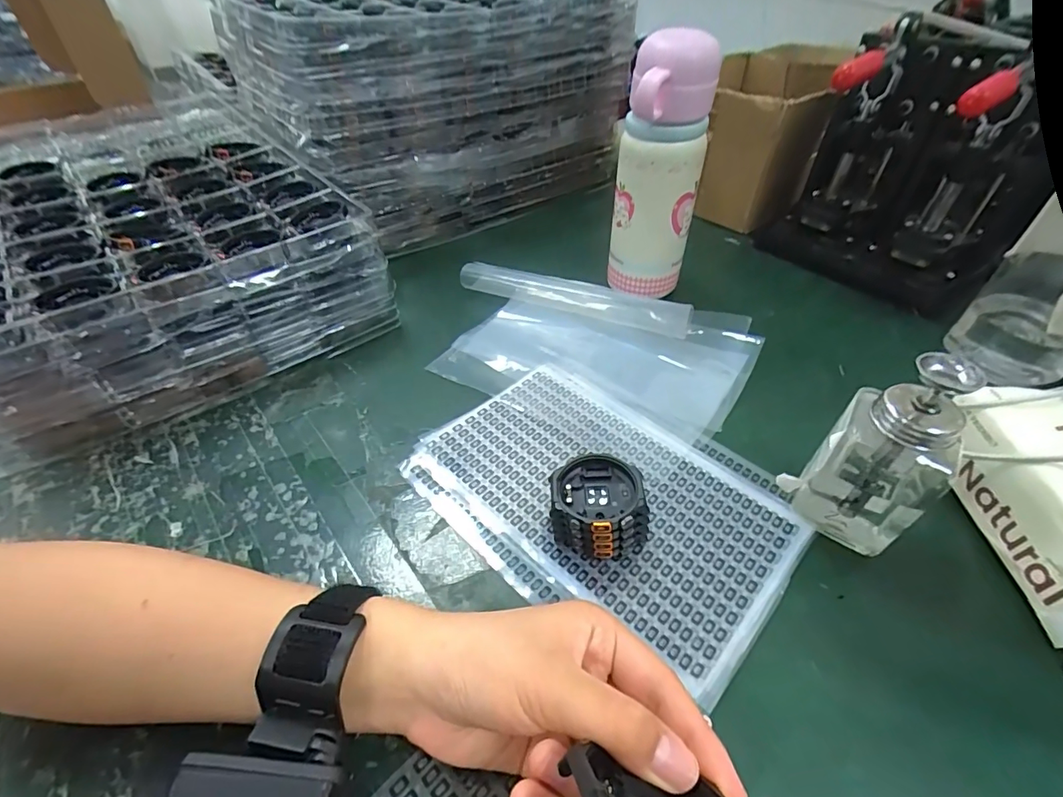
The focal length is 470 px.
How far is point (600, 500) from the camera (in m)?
0.261
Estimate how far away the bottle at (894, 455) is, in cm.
26.5
